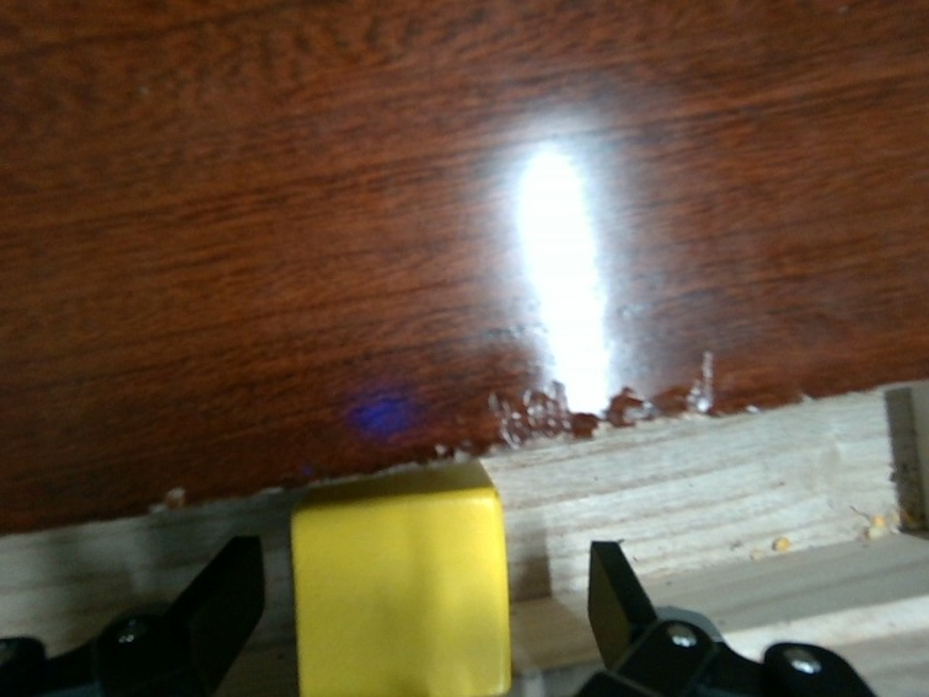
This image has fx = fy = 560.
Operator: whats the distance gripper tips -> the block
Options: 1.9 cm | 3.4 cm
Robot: 3.4 cm
